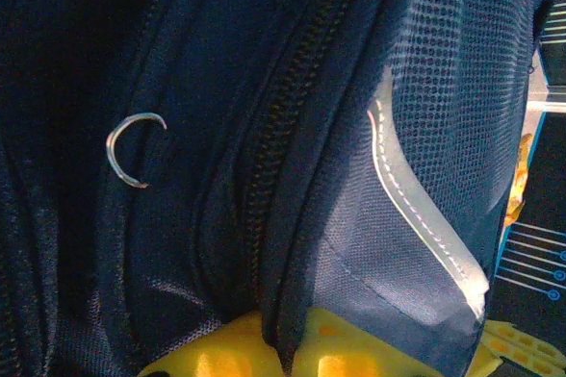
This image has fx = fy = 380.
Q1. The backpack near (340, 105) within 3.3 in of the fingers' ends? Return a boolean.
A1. True

